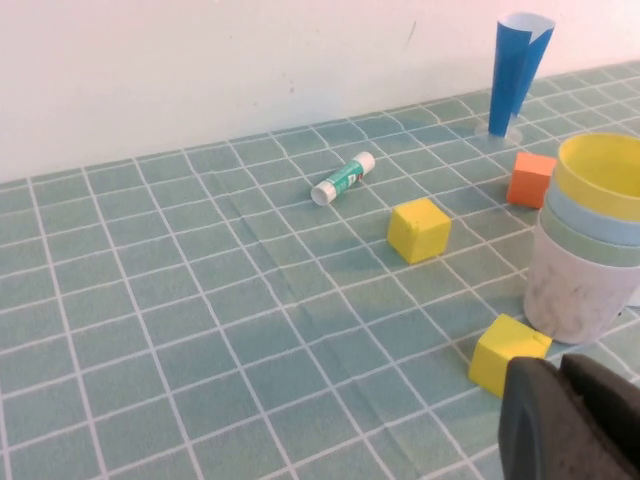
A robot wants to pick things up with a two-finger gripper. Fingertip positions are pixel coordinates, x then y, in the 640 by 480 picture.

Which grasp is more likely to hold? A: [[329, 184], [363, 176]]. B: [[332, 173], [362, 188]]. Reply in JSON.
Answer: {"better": "B", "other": "too_narrow"}

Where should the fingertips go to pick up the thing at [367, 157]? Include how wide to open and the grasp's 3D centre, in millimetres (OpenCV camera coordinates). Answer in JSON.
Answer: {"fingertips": [[325, 175], [365, 189]], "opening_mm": 43, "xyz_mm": [22, -63, 574]}

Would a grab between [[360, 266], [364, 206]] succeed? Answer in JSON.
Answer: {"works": false, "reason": "misses"}

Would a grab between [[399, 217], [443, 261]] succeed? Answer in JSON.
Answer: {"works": true}

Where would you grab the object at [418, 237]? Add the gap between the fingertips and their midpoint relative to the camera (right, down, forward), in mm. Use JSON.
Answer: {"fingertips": [[387, 217], [451, 263]], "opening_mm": 74, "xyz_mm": [80, -8, 502]}

